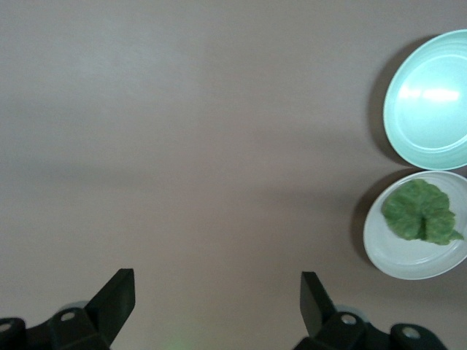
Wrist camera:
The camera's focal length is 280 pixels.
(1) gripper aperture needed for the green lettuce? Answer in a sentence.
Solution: I'd put it at 9.9 centimetres.
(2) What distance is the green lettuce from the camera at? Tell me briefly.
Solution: Maybe 46.3 centimetres.
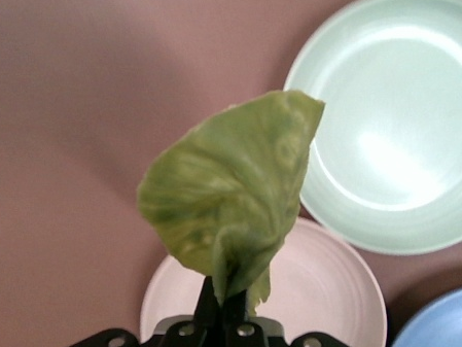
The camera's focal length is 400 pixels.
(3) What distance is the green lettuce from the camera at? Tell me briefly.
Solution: Maybe 13.6 centimetres.
